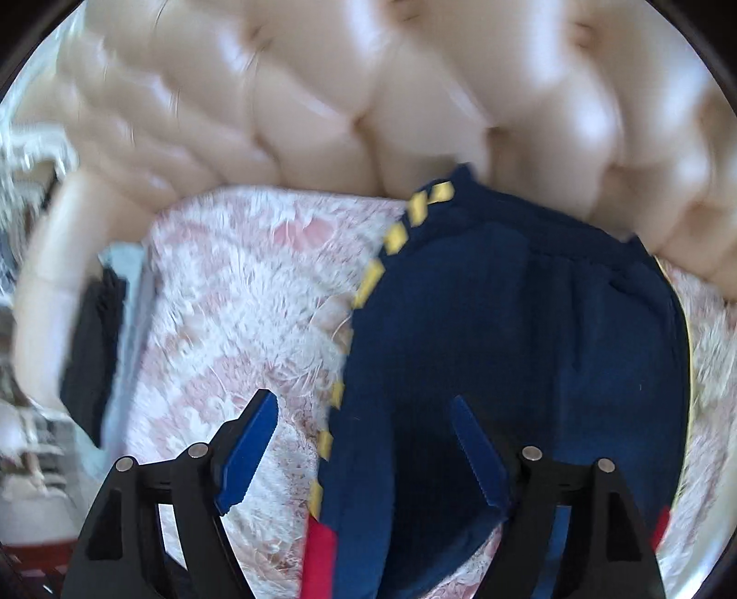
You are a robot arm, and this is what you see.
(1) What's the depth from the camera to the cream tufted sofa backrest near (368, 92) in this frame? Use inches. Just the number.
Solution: 6.5
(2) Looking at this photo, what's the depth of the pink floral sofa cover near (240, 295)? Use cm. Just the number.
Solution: 28.3
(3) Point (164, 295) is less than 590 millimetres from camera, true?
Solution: yep
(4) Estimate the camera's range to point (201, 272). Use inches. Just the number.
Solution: 12.1
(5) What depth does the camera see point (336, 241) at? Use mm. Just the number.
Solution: 282
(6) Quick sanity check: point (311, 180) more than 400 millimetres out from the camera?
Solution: nope
